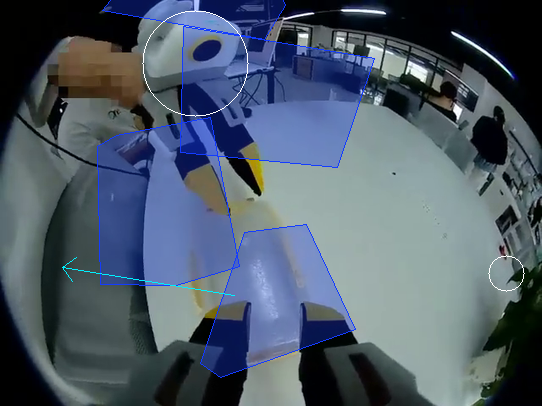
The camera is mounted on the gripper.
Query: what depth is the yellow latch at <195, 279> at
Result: 23.6 centimetres.
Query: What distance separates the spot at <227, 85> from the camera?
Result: 13.5 centimetres.
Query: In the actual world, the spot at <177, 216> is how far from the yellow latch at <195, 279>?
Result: 12.8 centimetres.
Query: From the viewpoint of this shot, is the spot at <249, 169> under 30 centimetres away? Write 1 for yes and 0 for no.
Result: 1
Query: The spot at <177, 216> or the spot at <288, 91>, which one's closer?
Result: The spot at <177, 216>.
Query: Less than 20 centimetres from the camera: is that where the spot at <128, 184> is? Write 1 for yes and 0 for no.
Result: 0
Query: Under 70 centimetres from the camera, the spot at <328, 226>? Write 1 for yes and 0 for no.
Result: 1
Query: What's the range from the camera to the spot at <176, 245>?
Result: 26.6 centimetres.
